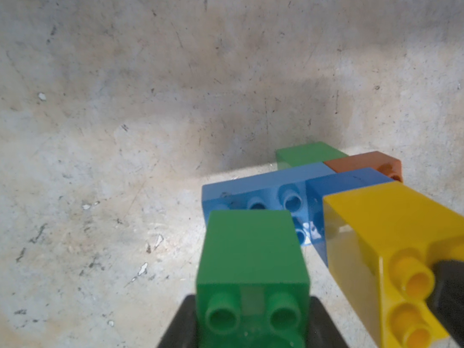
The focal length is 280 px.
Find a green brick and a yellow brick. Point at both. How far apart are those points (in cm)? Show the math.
Green brick: at (251, 274), depth ≈ 7.0 cm
Yellow brick: at (393, 232), depth ≈ 7.7 cm
Gap across the image ≈ 3.9 cm
Depth gap = 7.7 - 7.0 = 0.7 cm
Straight-line distance = sqrt(gap across the image^2 + depth gap^2) = sqrt(3.9^2 + 0.7^2) = 4.0 cm
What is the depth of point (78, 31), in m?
0.152
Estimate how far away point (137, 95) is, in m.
0.163
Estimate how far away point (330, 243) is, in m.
0.104
